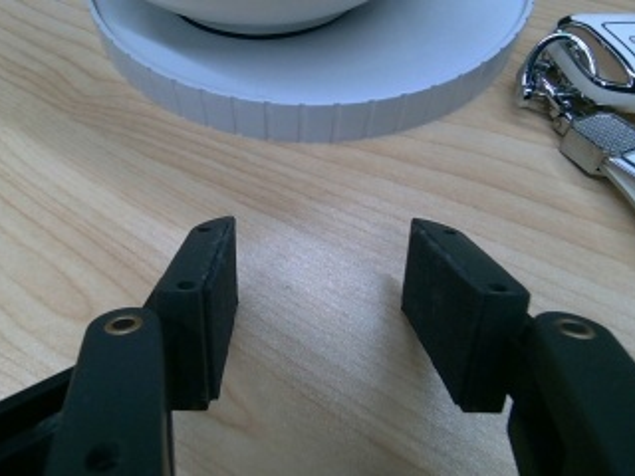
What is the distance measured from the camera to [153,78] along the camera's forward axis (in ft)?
0.428

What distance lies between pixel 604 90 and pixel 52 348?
0.551 feet

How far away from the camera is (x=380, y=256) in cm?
11.7

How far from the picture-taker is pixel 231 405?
96 millimetres

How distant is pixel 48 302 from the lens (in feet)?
0.344

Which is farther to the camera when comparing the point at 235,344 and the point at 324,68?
the point at 324,68

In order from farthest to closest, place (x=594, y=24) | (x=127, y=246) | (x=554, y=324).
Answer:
(x=594, y=24) > (x=127, y=246) > (x=554, y=324)

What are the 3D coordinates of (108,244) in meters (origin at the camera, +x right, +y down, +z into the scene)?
(-0.057, 0.002, 0.114)

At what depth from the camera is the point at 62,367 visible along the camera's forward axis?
97 millimetres

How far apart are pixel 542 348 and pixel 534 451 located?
0.016m

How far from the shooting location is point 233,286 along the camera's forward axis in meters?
0.098

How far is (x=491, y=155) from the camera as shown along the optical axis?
0.137 meters

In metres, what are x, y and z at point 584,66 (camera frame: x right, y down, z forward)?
(0.082, -0.053, 0.138)

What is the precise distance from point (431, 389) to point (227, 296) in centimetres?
5.2

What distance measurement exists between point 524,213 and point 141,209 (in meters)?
0.109

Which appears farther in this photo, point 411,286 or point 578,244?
point 578,244

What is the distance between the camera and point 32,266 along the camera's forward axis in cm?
10.9

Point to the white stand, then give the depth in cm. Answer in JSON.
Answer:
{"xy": [314, 98], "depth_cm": 12.5}
